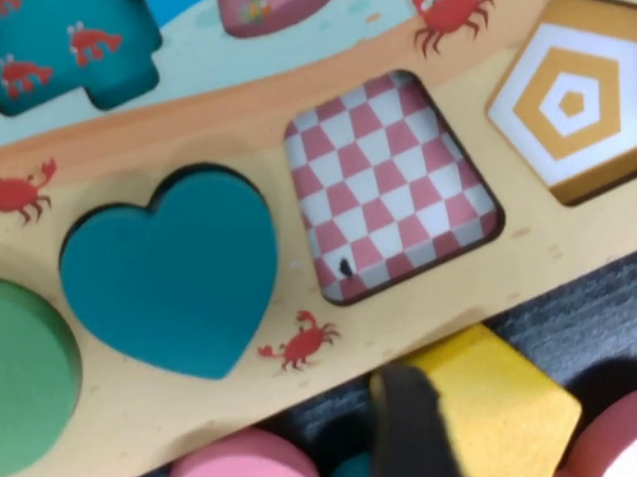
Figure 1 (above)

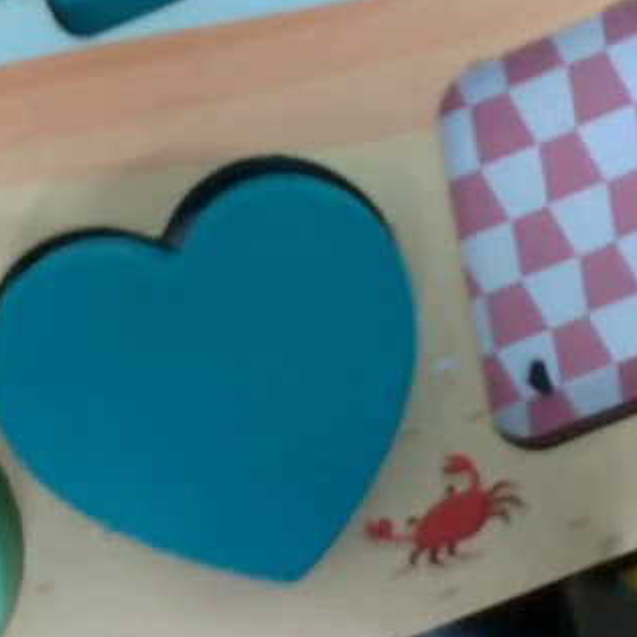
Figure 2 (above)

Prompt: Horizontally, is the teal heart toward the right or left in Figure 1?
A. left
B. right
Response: A

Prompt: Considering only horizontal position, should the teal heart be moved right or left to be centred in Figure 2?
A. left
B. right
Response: B

